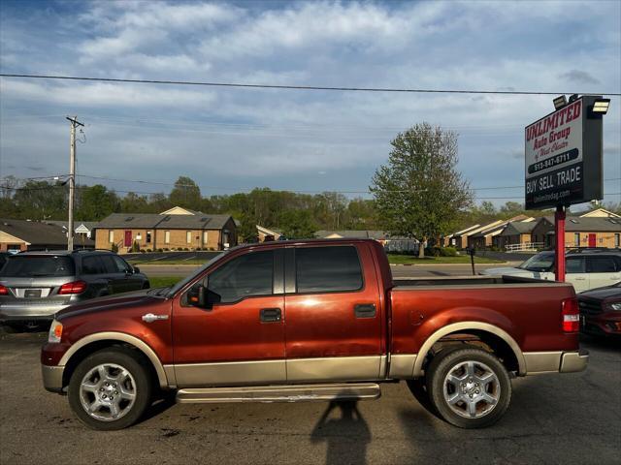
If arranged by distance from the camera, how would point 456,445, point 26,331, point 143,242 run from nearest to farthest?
point 456,445, point 26,331, point 143,242

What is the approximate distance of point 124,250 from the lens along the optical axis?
64750mm

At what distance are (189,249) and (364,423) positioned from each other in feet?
209

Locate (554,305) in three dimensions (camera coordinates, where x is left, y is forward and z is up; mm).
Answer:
(-2510, 4770, -754)

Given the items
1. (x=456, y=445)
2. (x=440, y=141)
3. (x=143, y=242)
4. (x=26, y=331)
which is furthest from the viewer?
(x=143, y=242)

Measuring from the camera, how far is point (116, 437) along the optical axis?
454cm

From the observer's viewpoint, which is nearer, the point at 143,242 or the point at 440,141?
the point at 440,141

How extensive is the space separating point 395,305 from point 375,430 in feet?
4.08

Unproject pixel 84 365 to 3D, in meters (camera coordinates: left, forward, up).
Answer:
(2.30, 4.73, -1.36)

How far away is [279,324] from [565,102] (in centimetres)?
920

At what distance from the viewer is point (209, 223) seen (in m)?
67.2

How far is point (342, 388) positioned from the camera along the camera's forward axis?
15.2 feet

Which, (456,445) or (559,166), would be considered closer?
(456,445)

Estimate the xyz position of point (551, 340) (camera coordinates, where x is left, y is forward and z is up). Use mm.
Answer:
(-2476, 4762, -1111)

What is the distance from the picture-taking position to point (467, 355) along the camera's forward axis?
4703 millimetres

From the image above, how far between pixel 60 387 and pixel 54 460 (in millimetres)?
916

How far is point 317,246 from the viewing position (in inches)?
197

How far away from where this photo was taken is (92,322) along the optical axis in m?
4.75

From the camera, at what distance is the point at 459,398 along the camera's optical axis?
470cm

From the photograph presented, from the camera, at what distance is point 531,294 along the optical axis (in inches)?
188

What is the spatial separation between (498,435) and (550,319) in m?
1.28

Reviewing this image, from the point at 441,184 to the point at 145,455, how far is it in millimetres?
44831

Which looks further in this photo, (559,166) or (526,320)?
(559,166)
